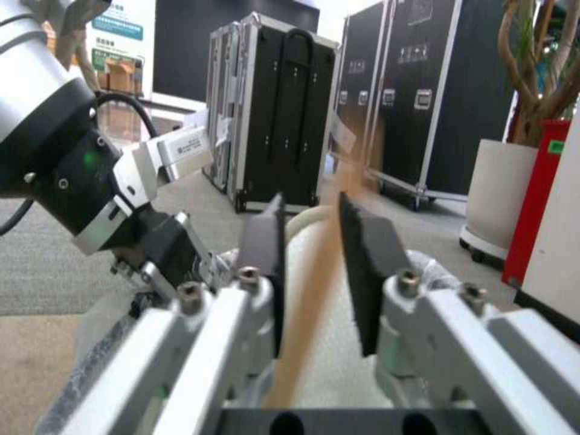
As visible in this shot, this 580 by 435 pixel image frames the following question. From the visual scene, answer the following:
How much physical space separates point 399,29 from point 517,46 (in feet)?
3.777

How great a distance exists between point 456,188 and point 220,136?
1877 millimetres

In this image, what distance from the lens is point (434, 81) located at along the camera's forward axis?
2.092m

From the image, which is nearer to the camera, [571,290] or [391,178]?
[571,290]

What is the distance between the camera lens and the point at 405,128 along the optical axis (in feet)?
7.693

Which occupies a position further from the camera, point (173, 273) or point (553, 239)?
point (553, 239)

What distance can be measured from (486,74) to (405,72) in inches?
22.57

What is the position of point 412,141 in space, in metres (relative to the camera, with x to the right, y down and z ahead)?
(0.953, -0.445, 2.275)

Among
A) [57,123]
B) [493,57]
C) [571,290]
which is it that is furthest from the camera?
[493,57]

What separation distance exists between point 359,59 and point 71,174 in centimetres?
311.5

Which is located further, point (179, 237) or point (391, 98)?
point (391, 98)

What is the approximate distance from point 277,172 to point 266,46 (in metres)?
0.441

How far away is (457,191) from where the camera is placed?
2.364 m

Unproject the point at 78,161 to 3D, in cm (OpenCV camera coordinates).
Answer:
(-11.2, -2.2, 15.4)

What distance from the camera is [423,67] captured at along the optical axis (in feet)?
7.174

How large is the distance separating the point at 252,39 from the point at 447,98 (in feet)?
5.082

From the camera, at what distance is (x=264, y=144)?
1.413 meters

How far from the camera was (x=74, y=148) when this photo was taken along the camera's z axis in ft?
0.505

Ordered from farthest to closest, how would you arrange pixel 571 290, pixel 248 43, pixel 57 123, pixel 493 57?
pixel 493 57 > pixel 248 43 > pixel 571 290 > pixel 57 123

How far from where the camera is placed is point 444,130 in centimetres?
217.4

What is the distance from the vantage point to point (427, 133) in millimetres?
2152

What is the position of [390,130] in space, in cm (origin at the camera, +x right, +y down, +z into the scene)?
(85.7, -55.2, 249.2)

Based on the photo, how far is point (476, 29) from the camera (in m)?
2.042
